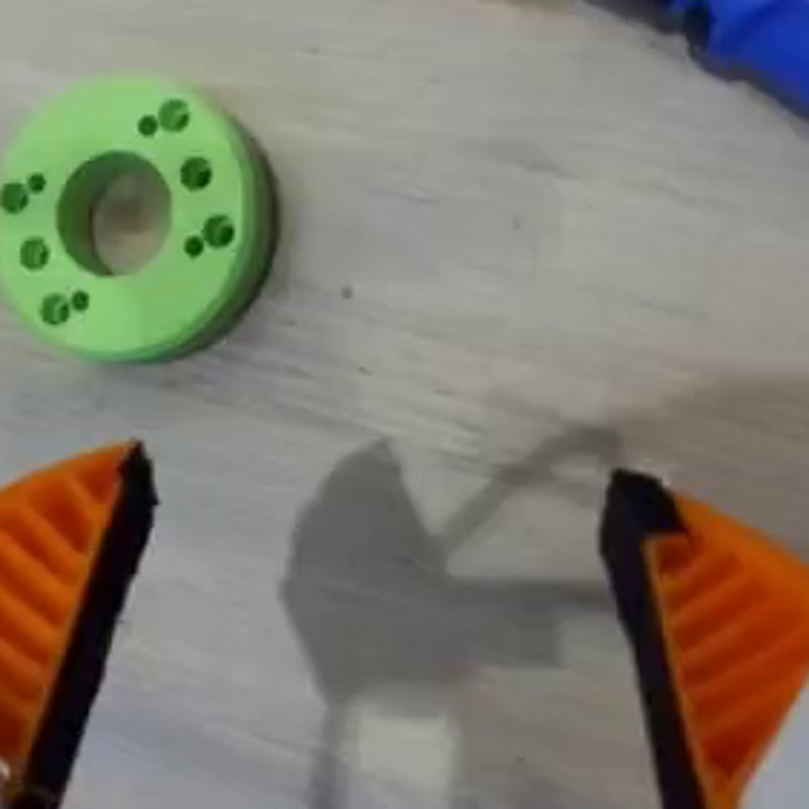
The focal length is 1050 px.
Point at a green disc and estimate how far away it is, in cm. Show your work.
Position in the image: (121, 127)
Endpoints: (130, 78), (130, 360)
Apparent span = 360 - 78 = 282 px
Physical span ≈ 8.5 cm
Depth = focal length * physical span / apparent span = 1050 * 8.5 / 282 = 31.6 cm
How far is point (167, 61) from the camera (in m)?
0.334
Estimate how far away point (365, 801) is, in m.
0.312
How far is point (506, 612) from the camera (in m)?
0.303
